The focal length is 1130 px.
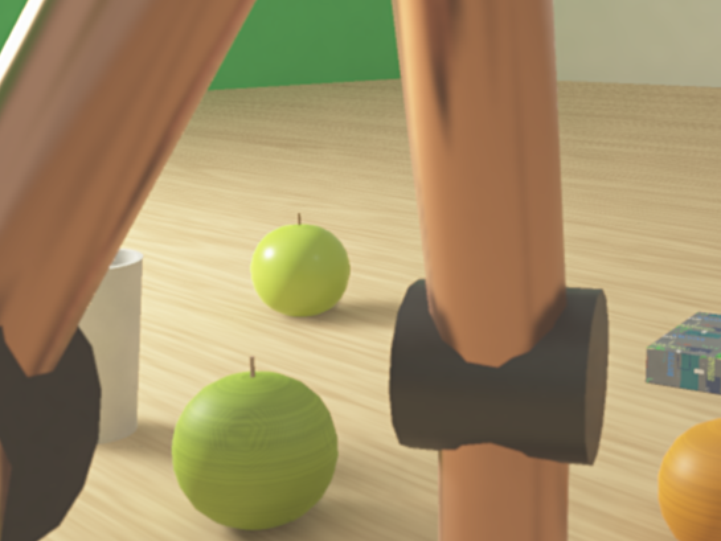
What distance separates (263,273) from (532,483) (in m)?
0.575

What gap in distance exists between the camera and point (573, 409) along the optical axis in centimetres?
32.2

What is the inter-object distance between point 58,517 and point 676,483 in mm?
298

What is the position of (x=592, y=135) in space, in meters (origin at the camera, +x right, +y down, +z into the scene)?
(0.466, -0.272, 2.259)

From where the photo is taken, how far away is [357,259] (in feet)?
3.744

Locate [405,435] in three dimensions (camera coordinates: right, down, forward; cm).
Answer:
(1.4, 5.1, 34.9)

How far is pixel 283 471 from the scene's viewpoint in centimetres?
51.3

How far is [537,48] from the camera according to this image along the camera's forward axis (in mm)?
284

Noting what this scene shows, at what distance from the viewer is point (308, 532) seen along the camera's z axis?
54.1 centimetres

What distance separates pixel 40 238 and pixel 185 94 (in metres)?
0.043

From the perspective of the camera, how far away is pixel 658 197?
1484 millimetres

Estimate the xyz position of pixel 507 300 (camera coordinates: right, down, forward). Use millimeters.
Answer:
(41, 9, 318)

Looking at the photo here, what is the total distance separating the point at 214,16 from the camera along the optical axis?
0.792ft

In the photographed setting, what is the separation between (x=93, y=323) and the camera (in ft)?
2.100

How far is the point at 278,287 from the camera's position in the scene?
89.5 centimetres
